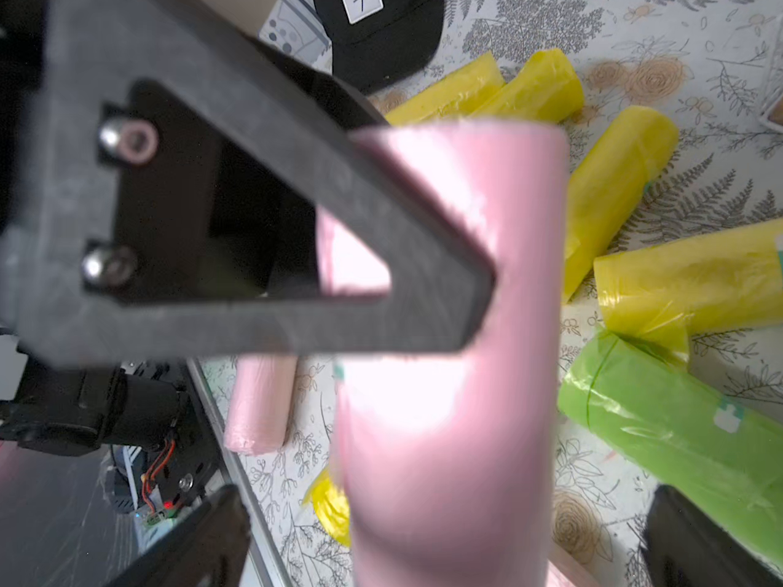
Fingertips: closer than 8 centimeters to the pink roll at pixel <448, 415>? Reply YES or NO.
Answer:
YES
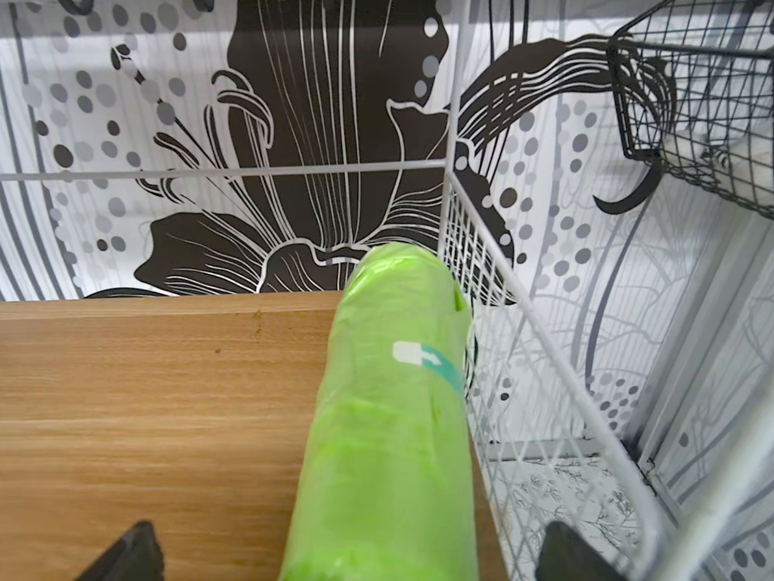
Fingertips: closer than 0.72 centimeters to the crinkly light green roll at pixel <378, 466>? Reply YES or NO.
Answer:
NO
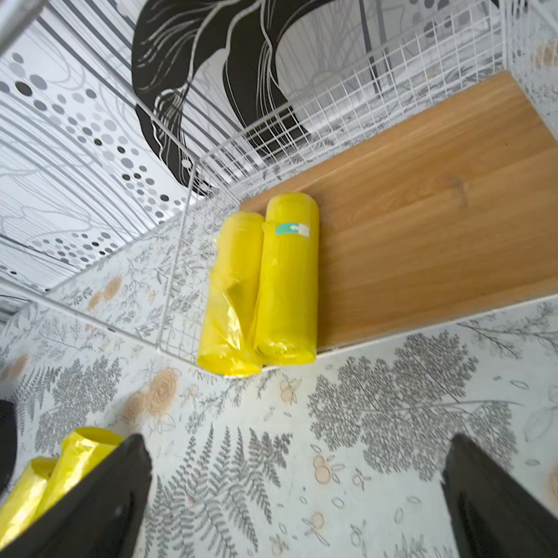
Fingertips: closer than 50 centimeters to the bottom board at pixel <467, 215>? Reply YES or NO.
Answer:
YES
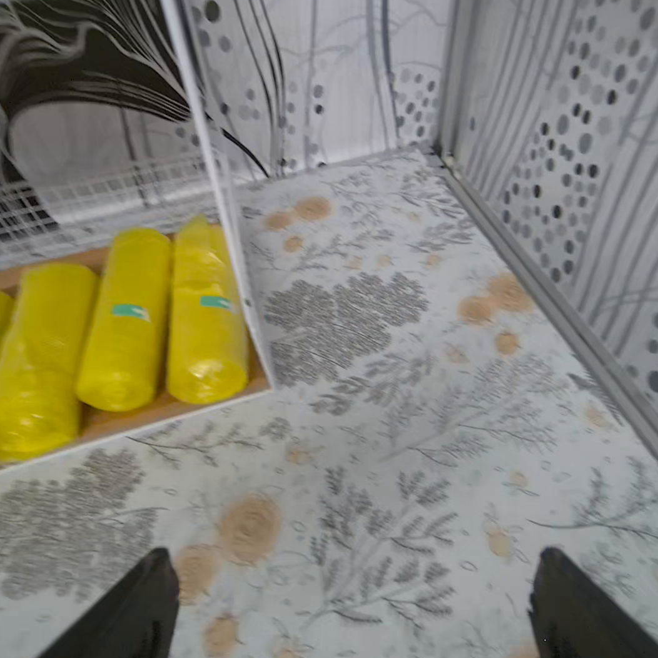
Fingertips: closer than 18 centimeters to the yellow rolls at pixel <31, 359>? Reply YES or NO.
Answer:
NO
